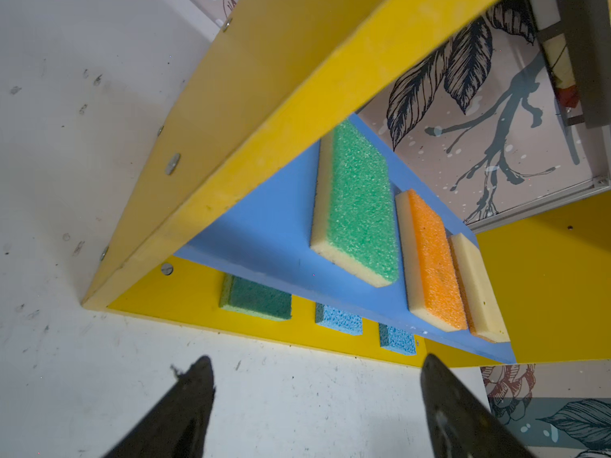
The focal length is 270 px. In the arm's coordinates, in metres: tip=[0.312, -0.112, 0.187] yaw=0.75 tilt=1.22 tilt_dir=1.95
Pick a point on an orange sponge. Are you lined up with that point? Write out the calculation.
Orange sponge: at (434, 298)
Going straight down, the gripper lands at: (140, 392)
Gap right in the picture: about 0.151 m
Gap up in the picture: about 0.058 m
Picture right, in the arm's axes = (cos(yaw), sin(yaw)) = (cos(0.75), sin(0.75)) = (0.732, 0.682)
Picture up, in the arm's axes = (-sin(yaw), cos(yaw)) = (-0.682, 0.732)
Move = gap right * picture right + gap up * picture up = 0.151 * (0.732, 0.682) + 0.058 * (-0.682, 0.732) = (0.071, 0.145) m
New position = tip + move = (0.312, -0.112) + (0.071, 0.145) = (0.383, 0.033) m
Distance to move = sqrt(0.071^2 + 0.145^2) = 0.161 m
Lined up (within 0.02 m)? 0.161 >= 0.02, so no
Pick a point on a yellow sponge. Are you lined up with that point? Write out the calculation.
Yellow sponge: at (482, 311)
Going straight down, the gripper lands at: (140, 392)
Gap right in the picture: about 0.282 m
Gap up in the picture: about 0.072 m
Picture right, in the arm's axes = (cos(yaw), sin(yaw)) = (cos(0.75), sin(0.75)) = (0.732, 0.682)
Picture up, in the arm's axes = (-sin(yaw), cos(yaw)) = (-0.682, 0.732)
Move = gap right * picture right + gap up * picture up = 0.282 * (0.732, 0.682) + 0.072 * (-0.682, 0.732) = (0.157, 0.245) m
New position = tip + move = (0.312, -0.112) + (0.157, 0.245) = (0.469, 0.133) m
Distance to move = sqrt(0.157^2 + 0.245^2) = 0.291 m
Lined up (within 0.02 m)? 0.291 >= 0.02, so no
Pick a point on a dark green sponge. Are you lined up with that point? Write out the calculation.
Dark green sponge: at (249, 298)
Going straight down, the gripper lands at: (140, 392)
Gap right in the picture: about 0.061 m
Gap up in the picture: about 0.070 m
Picture right, in the arm's axes = (cos(yaw), sin(yaw)) = (cos(0.75), sin(0.75)) = (0.732, 0.682)
Picture up, in the arm's axes = (-sin(yaw), cos(yaw)) = (-0.682, 0.732)
Move = gap right * picture right + gap up * picture up = 0.061 * (0.732, 0.682) + 0.070 * (-0.682, 0.732) = (-0.003, 0.093) m
New position = tip + move = (0.312, -0.112) + (-0.003, 0.093) = (0.309, -0.019) m
Distance to move = sqrt((-0.003)^2 + 0.093^2) = 0.093 m
Lined up (within 0.02 m)? 0.093 >= 0.02, so no
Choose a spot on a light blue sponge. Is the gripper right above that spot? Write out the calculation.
Light blue sponge: at (332, 318)
Going straight down, the gripper lands at: (140, 392)
Gap right in the picture: about 0.184 m
Gap up in the picture: about 0.074 m
Picture right, in the arm's axes = (cos(yaw), sin(yaw)) = (cos(0.75), sin(0.75)) = (0.732, 0.682)
Picture up, in the arm's axes = (-sin(yaw), cos(yaw)) = (-0.682, 0.732)
Move = gap right * picture right + gap up * picture up = 0.184 * (0.732, 0.682) + 0.074 * (-0.682, 0.732) = (0.084, 0.180) m
New position = tip + move = (0.312, -0.112) + (0.084, 0.180) = (0.396, 0.068) m
Distance to move = sqrt(0.084^2 + 0.180^2) = 0.199 m
Lined up (within 0.02 m)? 0.199 >= 0.02, so no
